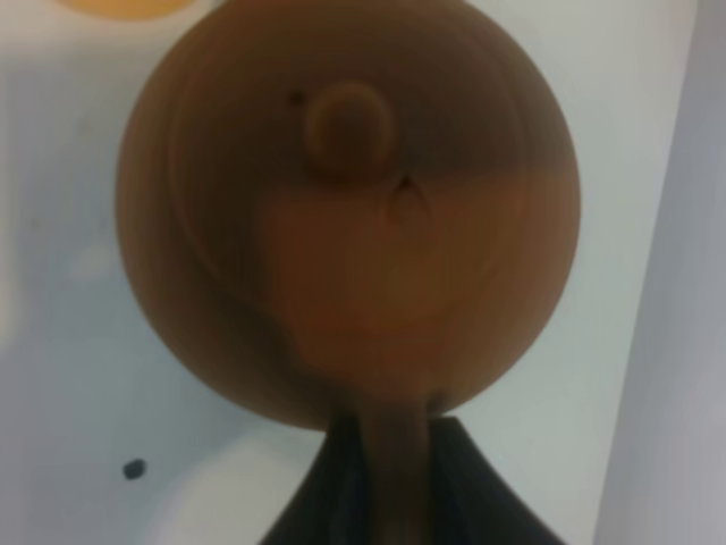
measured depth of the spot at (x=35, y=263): 7.2 inches
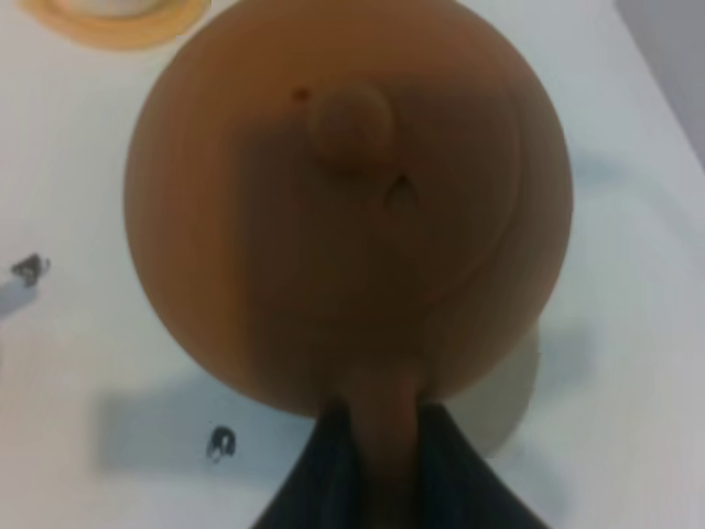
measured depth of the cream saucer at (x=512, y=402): 10.6 inches
